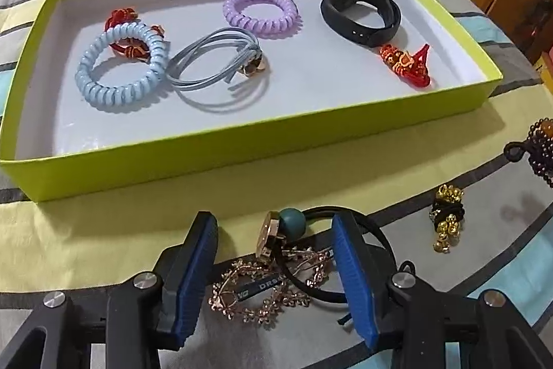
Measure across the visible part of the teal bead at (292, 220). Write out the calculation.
True size ≈ 1.3 cm
Endpoints: (292, 207), (293, 240)
Size in pixels = √((293 - 292)² + (240 - 207)²) = 33 px
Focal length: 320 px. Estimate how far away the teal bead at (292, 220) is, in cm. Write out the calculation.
Distance = focal length · true size / size in pixels = 320 · 1.3 / 33 = 12.6 cm
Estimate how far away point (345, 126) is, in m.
0.144
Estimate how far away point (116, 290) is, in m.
0.069
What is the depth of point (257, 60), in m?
0.177
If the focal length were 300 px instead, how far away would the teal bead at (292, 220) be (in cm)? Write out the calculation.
Distance = focal length · true size / size in pixels = 300 · 1.3 / 33 = 11.8 cm
